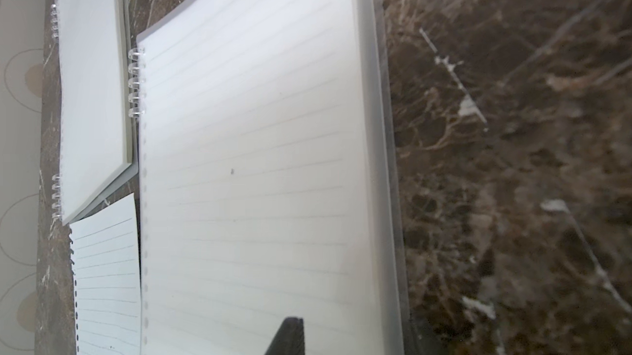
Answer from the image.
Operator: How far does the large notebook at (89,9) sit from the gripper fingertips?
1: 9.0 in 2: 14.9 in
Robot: 2
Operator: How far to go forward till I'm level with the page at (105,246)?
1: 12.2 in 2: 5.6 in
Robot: 2
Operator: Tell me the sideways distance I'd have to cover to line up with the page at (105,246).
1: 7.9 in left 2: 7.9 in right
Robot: 1
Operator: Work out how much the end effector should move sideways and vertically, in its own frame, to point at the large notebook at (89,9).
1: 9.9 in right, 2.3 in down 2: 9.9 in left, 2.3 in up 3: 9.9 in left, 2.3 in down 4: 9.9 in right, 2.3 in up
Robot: 2
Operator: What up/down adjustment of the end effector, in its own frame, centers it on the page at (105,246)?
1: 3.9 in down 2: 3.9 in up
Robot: 1
